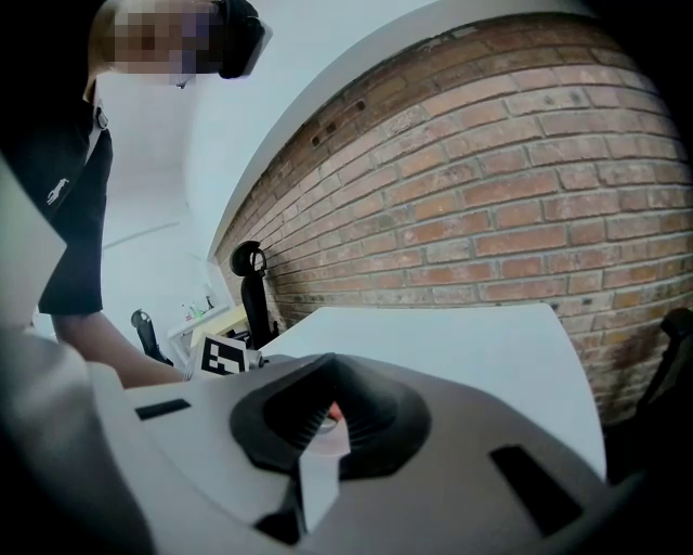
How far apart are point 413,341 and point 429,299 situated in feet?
0.481

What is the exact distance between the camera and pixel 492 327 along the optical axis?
270mm

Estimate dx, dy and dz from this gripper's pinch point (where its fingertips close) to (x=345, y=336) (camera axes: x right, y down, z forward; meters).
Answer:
(0.008, 0.125, 0.358)

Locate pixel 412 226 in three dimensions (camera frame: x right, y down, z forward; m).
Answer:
(0.172, -0.130, 0.397)

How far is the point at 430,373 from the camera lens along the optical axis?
0.250 m

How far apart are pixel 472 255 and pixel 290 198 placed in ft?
2.174

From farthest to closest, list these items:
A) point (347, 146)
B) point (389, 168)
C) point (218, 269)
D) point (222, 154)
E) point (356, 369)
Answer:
point (218, 269)
point (222, 154)
point (347, 146)
point (389, 168)
point (356, 369)

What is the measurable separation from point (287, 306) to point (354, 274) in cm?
58.3

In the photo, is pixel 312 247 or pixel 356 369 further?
pixel 312 247

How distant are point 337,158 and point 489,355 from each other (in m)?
0.621

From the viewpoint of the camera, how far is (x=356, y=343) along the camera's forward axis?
1.372 ft

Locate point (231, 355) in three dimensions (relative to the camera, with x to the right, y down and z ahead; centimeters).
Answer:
(-13.6, 9.4, 16.1)

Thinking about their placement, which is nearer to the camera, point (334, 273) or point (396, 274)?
point (396, 274)

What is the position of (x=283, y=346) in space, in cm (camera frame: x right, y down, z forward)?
(-21.1, 23.7, 51.0)

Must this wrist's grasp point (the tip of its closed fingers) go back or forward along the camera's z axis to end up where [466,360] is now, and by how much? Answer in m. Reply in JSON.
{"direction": "forward", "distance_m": 0.131}

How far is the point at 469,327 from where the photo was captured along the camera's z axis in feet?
1.003

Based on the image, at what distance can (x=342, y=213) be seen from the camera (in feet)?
1.667

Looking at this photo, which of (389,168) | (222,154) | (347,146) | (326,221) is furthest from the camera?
(222,154)

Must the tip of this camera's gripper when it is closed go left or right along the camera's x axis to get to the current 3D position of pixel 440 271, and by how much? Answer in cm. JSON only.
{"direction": "right", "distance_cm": 25.2}

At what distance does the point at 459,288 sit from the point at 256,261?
95.4cm

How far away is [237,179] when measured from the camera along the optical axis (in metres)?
0.588

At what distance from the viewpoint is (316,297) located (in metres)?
0.750

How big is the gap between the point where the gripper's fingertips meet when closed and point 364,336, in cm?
35.2

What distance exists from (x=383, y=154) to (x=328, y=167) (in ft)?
0.631

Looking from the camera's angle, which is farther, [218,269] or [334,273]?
[218,269]

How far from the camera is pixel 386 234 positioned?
0.450 meters

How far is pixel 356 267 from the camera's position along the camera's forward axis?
0.551 m
